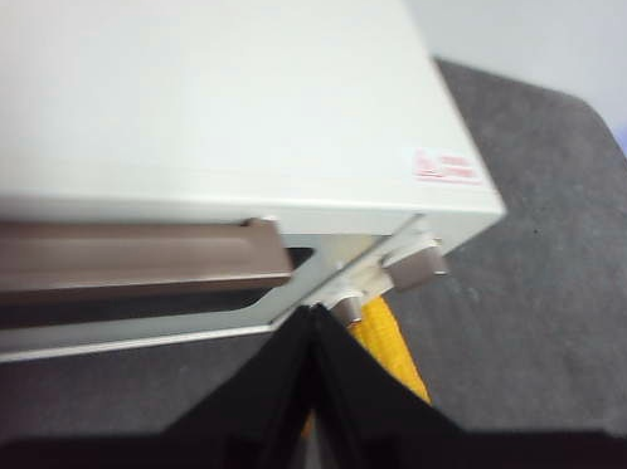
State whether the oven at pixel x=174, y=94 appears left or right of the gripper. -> Left
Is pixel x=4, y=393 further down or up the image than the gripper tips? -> Down
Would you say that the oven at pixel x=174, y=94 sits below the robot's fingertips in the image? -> No
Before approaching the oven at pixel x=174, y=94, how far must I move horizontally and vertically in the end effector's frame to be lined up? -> 5.5 cm left / 3.4 cm up
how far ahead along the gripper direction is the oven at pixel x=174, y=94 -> 12.4 cm
